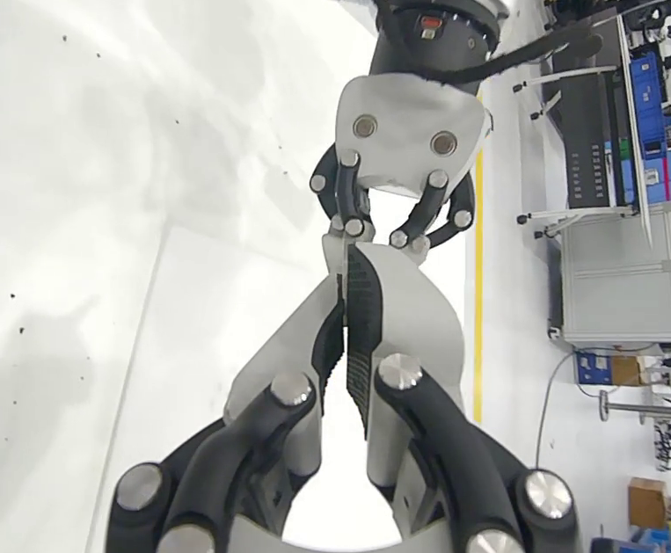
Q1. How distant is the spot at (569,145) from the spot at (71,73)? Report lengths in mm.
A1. Around 3209 millimetres.

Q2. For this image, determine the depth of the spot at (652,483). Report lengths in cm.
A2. Around 466.1 centimetres.

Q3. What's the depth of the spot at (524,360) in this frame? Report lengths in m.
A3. Around 2.638 metres.

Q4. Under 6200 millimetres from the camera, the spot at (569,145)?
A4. Yes.

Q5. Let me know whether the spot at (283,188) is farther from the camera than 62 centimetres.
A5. No.

